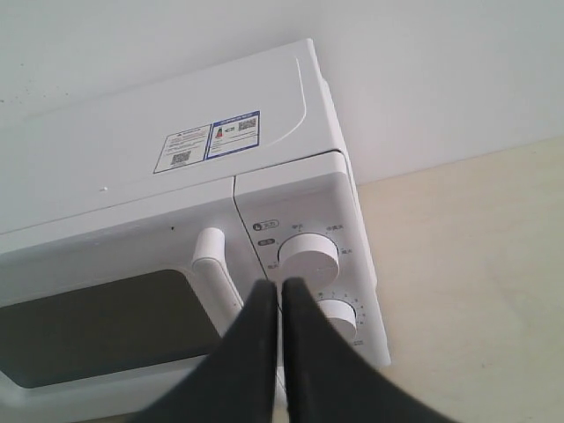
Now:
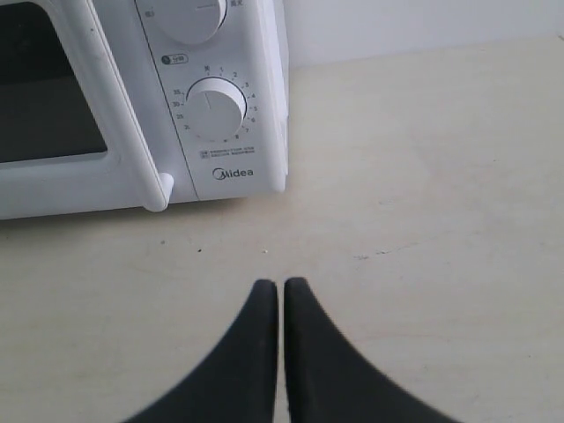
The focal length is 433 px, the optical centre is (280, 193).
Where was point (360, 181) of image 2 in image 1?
[456, 336]
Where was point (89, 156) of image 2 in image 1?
hidden
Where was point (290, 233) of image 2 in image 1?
hidden
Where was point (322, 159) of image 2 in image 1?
[410, 308]
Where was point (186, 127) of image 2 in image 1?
hidden
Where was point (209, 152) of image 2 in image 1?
hidden
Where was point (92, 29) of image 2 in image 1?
[234, 301]
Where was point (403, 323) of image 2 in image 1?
out of view
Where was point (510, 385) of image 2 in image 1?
out of view
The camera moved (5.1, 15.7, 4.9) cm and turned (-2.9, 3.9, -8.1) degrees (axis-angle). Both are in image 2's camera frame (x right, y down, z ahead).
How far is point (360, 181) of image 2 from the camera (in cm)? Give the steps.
Match in image 1: (456, 336)
Lens distortion: small
Corrected for the turn = (456, 336) rotated by (2.9, -3.9, 8.1) degrees = (401, 329)
Parallax in y = 329 - 181 = 148 px
Pixels from centre = 329 - 193 = 136 px
Depth = (focal length * move down - pixels from centre * move ahead) / parallax = (433 * 15.7 - 136 * 4.9) / 148 = (6798.1 - 666.4) / 148 = 6131.7 / 148 = 41.4 cm
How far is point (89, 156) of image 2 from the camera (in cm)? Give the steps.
Match in image 1: hidden, so can't triangulate
Estimated depth ≈ 37.6 cm
